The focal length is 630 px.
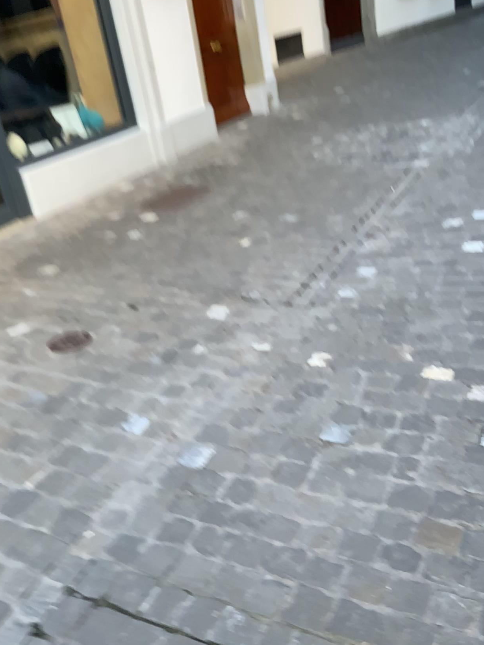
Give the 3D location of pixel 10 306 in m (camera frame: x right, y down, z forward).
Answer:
(-1.17, -0.08, 3.20)

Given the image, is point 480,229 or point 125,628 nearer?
point 125,628

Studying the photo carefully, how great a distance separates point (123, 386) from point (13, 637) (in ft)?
3.33

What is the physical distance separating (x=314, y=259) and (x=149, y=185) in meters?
2.08

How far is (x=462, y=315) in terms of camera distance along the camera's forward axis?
2434 mm

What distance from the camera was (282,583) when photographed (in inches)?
59.3

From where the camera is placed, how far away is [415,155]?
450 centimetres

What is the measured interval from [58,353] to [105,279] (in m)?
0.75

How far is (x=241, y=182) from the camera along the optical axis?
4539 mm

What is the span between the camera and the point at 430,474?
67.8 inches

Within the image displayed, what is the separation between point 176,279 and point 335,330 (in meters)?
1.01

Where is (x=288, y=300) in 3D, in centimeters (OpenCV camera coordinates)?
(21, -10, 283)

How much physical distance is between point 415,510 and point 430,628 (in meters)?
0.33

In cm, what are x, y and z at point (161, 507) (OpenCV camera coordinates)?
(-23, 52, 180)

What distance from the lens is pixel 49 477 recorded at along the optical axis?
1984 millimetres

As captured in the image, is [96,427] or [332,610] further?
[96,427]

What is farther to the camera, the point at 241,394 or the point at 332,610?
the point at 241,394

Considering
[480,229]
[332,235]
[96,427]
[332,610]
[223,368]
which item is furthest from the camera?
[332,235]

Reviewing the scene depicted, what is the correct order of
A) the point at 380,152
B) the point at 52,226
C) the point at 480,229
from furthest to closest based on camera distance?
the point at 380,152 > the point at 52,226 > the point at 480,229

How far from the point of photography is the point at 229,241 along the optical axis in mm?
3559

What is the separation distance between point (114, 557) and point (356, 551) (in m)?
0.62

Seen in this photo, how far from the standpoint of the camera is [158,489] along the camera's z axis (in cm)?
187

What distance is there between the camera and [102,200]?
15.2ft
